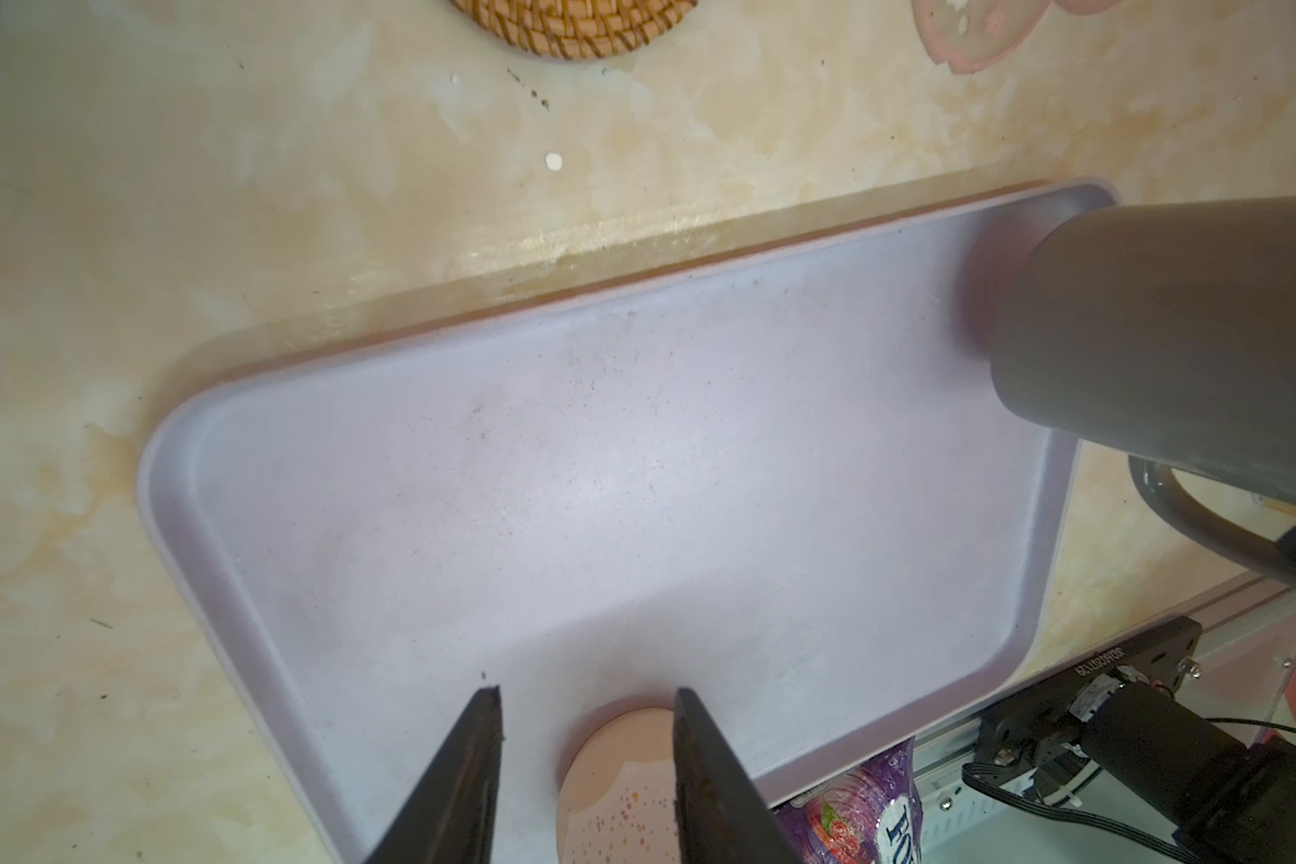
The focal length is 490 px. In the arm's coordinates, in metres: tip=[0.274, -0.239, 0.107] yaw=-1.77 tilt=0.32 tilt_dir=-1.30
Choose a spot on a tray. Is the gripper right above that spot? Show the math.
Tray: at (578, 456)
Going straight down, the gripper lands at: (507, 495)
Offset right in the image ≈ 0.026 m
Offset up in the image ≈ 0.011 m
Image right, in the arm's axes = (cos(yaw), sin(yaw)) = (cos(-1.77), sin(-1.77)) = (-0.198, -0.980)
Image up, in the arm's axes = (-sin(yaw), cos(yaw)) = (0.980, -0.198)
Move = offset right × image right + offset up × image up = 0.026 × (-0.198, -0.980) + 0.011 × (0.980, -0.198) = (0.006, -0.028) m
Goal = tip + move = (0.274, -0.239) + (0.006, -0.028) = (0.280, -0.267) m
Length of the move = √(0.006² + (-0.028)²) = 0.029 m
Lined up (within 0.02 m)? 0.029 ≥ 0.02, so no
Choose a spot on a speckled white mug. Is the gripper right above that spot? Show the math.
Speckled white mug: at (616, 792)
Going straight down, the gripper lands at: (507, 495)
Offset right in the image ≈ 0.032 m
Offset up in the image ≈ -0.110 m
Image right, in the arm's axes = (cos(yaw), sin(yaw)) = (cos(-1.77), sin(-1.77)) = (-0.198, -0.980)
Image up, in the arm's axes = (-sin(yaw), cos(yaw)) = (0.980, -0.198)
Move = offset right × image right + offset up × image up = 0.032 × (-0.198, -0.980) + (-0.110) × (0.980, -0.198) = (-0.114, -0.010) m
Goal = tip + move = (0.274, -0.239) + (-0.114, -0.010) = (0.160, -0.249) m
Length of the move = √((-0.114)² + (-0.010)²) = 0.114 m
Lined up (within 0.02 m)? 0.114 ≥ 0.02, so no
